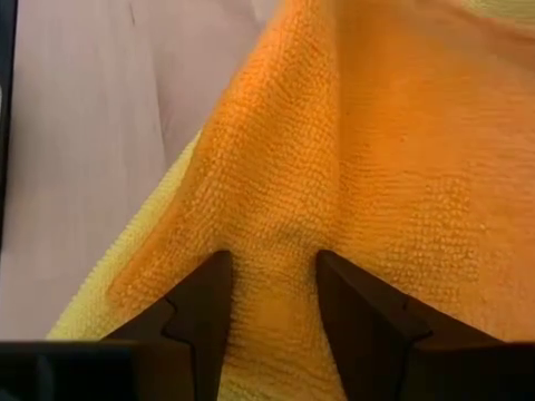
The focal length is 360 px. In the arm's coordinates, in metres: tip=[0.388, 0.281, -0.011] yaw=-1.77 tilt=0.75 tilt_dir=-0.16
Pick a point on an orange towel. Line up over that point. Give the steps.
Orange towel: at (273, 251)
Spot straight below the gripper: (279, 263)
Error right in the picture: about -0.003 m
Error up in the picture: about 0.003 m
Picture right, in the arm's axes = (cos(yaw), sin(yaw)) = (cos(-1.77), sin(-1.77)) = (-0.198, -0.980)
Picture up, in the arm's axes = (-sin(yaw), cos(yaw)) = (0.980, -0.198)
Move = error right * picture right + error up * picture up = -0.003 * (-0.198, -0.980) + 0.003 * (0.980, -0.198) = (0.004, 0.002) m
New position = tip + move = (0.388, 0.281) + (0.004, 0.002) = (0.392, 0.283) m
Distance to move = sqrt(0.004^2 + 0.002^2) = 0.004 m
Lined up already (within 0.02 m)? 0.004 < 0.02, so yes
